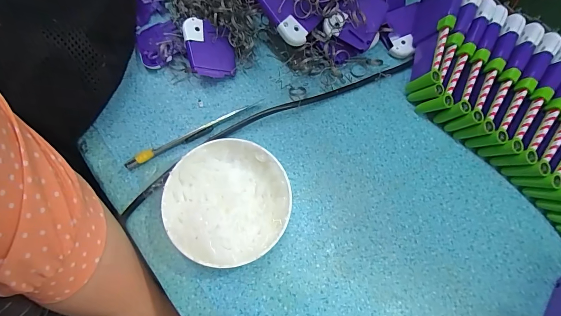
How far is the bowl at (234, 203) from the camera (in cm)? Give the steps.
Edge pixels: (160, 203), (291, 203)
Real size across the view ~ 11.5 cm
Size in the image = 291 - 160 = 131 px
Focal length ~ 320 px
Distance from the camera = focal length * real size / size in the image = 320 * 11.5 / 131 = 28.1 cm
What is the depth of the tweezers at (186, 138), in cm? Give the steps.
Edge pixels: (124, 165), (257, 103)
Real size across the view ~ 14.4 cm
Size in the image = sqrt((257 - 124)**2 + (165 - 103)**2) = 147 px
Distance from the camera = focal length * real size / size in the image = 320 * 14.4 / 147 = 31.3 cm
